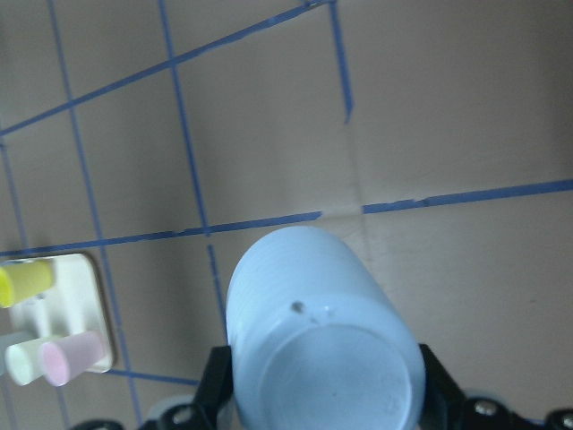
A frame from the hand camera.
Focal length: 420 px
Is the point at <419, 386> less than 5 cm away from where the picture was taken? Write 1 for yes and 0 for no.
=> 0
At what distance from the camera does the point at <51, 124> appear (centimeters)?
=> roughly 73.7 cm
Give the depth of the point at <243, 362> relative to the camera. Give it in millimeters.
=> roughly 122 mm
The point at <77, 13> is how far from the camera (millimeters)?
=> roughly 664 mm
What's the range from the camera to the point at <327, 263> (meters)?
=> roughly 0.147 m
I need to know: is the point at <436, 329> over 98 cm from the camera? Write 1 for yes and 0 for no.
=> 0
